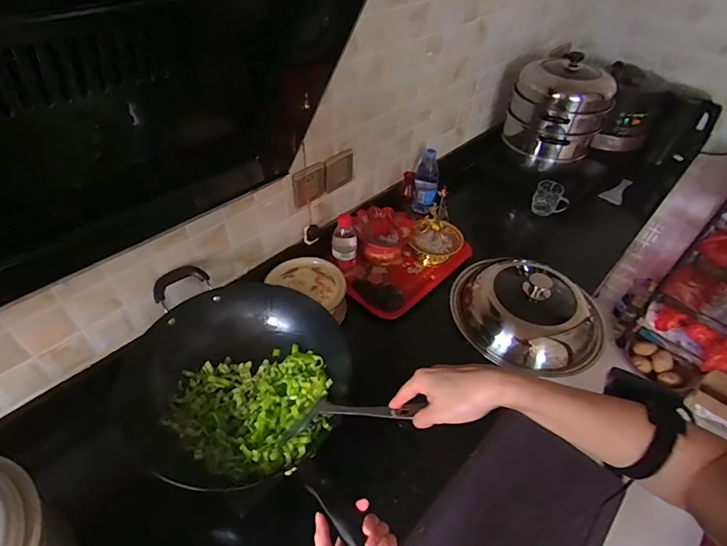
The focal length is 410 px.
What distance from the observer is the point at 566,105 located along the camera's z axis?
4.009 feet

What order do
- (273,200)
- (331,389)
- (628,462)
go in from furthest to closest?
(273,200) > (331,389) > (628,462)

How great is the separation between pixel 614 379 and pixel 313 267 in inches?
25.62

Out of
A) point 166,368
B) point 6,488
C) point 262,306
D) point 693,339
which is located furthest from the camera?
point 693,339

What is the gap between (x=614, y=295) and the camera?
2.257 meters

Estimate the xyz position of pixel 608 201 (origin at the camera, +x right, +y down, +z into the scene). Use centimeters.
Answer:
(83.8, -24.4, 141.1)

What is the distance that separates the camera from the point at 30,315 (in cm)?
63.7

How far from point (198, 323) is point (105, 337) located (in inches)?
8.13

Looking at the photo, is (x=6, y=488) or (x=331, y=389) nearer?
(x=6, y=488)

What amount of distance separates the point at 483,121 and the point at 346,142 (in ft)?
2.357

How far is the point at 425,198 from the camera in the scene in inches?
49.88

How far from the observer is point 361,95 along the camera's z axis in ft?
3.039

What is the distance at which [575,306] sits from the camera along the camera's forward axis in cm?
101.7

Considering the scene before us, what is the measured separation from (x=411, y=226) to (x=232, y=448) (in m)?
0.692

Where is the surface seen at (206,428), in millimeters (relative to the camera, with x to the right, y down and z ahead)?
(-259, 256, 681)

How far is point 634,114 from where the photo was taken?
4.670 feet

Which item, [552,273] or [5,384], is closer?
[5,384]

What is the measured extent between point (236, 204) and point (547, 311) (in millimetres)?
836

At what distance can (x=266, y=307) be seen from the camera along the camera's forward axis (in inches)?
31.47

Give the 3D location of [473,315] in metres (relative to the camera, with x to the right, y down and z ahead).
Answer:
(0.267, 0.104, 1.002)

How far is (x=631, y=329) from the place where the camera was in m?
1.952

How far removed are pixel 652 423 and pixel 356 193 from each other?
2.751ft

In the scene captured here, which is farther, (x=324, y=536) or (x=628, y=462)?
(x=324, y=536)
